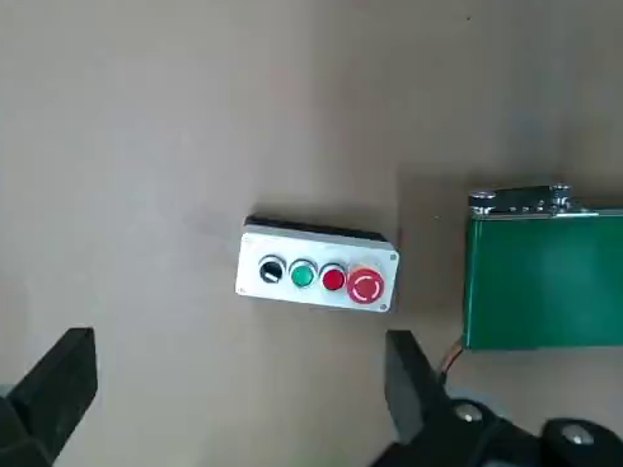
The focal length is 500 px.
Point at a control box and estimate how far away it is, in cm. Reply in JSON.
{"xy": [291, 262], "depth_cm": 52.8}
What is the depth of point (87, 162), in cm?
57.5
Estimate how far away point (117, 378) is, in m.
0.627
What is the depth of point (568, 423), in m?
0.092
